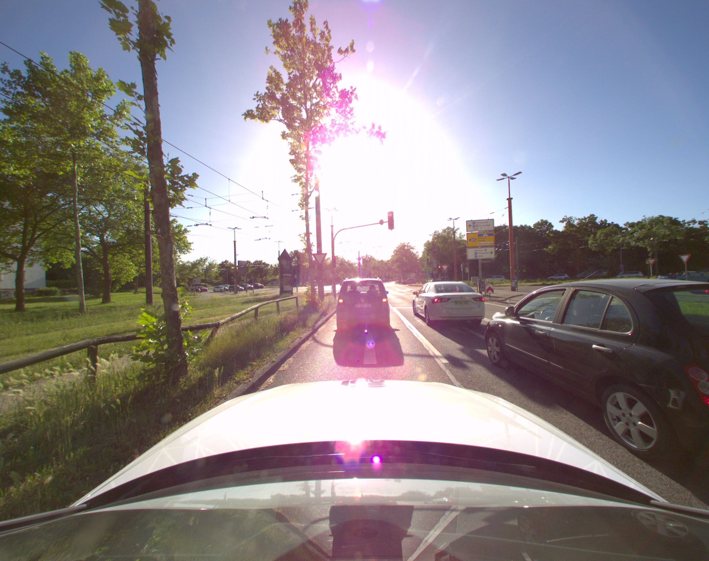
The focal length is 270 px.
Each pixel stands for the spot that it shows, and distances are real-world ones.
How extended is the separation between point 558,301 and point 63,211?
31824 millimetres

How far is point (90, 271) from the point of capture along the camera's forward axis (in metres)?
35.3

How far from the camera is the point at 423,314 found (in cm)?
985

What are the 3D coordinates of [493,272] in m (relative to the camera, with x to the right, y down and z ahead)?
(34.84, -1.69, 68.71)

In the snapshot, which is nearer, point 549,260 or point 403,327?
point 403,327

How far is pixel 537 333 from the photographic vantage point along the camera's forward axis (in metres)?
3.48

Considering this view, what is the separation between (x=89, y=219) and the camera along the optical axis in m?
23.8

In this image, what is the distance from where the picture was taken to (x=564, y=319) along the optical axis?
3.24 m

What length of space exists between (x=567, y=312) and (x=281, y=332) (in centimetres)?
602

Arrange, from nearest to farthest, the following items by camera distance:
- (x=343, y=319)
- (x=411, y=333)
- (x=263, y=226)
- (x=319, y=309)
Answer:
1. (x=411, y=333)
2. (x=343, y=319)
3. (x=319, y=309)
4. (x=263, y=226)

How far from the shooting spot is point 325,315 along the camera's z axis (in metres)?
10.9

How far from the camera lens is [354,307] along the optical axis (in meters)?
8.07

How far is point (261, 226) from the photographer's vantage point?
2247 centimetres

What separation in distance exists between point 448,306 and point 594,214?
74.9 metres

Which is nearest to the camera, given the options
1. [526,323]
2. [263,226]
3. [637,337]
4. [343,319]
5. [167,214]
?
[637,337]

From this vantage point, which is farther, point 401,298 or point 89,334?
point 401,298

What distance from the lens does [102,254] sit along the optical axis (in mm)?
29157

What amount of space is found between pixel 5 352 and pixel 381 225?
1548cm

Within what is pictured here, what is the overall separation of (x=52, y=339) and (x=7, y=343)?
2.81 ft

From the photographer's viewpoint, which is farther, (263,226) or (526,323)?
(263,226)

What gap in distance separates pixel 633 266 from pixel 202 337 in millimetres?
77796

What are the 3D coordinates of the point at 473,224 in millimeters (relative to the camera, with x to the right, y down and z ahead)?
(9514, -4505, 22156)

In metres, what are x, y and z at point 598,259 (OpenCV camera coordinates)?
(52.28, -4.26, 57.97)
